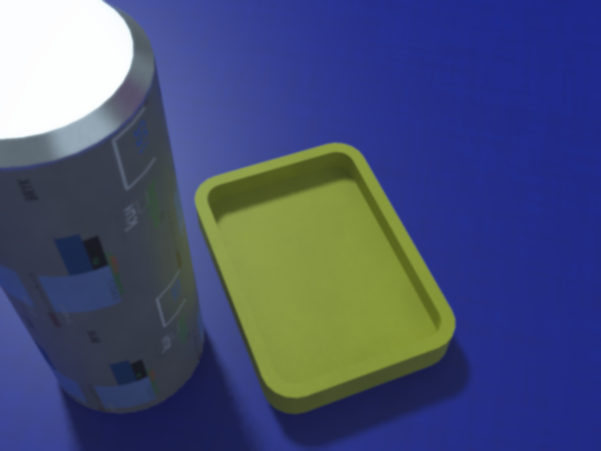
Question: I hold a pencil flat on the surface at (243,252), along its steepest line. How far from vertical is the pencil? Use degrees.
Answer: 90

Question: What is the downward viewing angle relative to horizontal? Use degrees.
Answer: 55

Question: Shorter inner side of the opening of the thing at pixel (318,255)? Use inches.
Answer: 2.4

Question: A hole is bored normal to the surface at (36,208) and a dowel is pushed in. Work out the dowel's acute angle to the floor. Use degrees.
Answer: 0

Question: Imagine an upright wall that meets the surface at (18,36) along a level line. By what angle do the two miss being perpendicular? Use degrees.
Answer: 0

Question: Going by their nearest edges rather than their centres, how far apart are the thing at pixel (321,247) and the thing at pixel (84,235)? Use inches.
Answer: 0.4

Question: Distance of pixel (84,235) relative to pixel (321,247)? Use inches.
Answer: 5.2

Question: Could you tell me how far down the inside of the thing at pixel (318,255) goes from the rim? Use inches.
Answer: 0.4

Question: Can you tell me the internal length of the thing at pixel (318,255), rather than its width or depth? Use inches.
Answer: 3.4

